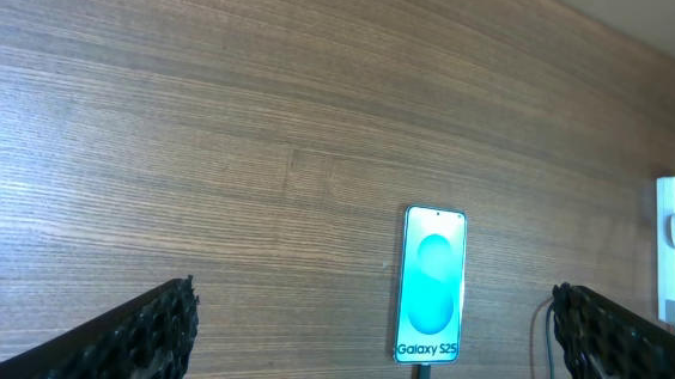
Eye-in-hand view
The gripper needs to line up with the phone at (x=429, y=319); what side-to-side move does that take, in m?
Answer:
Right 0.044 metres.
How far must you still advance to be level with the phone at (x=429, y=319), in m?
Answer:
0.196 metres.
